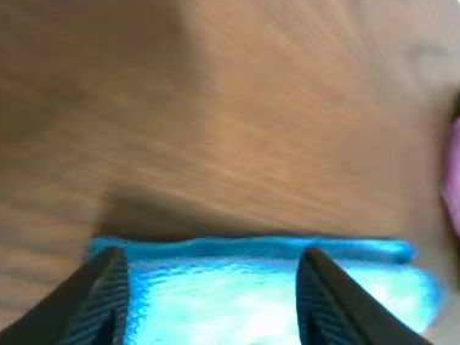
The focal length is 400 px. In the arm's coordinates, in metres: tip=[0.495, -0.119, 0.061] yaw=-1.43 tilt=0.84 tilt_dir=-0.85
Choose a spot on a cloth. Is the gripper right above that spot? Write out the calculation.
Cloth: at (211, 284)
Where the gripper would land: (78, 212)
Gap right in the image ≈ 0.051 m
Gap up in the image ≈ -0.037 m
Image right, in the arm's axes = (cos(yaw), sin(yaw)) = (cos(-1.43), sin(-1.43)) = (0.140, -0.990)
Image up, in the arm's axes = (-sin(yaw), cos(yaw)) = (0.990, 0.140)
Move = gap right × image right + gap up × image up = 0.051 × (0.140, -0.990) + (-0.037) × (0.990, 0.140) = (-0.029, -0.056) m
Target = tip + move = (0.495, -0.119) + (-0.029, -0.056) = (0.466, -0.175) m
Distance to move = √((-0.029)² + (-0.056)²) = 0.063 m
Lined up (within 0.02 m)? 0.063 ≥ 0.02, so no
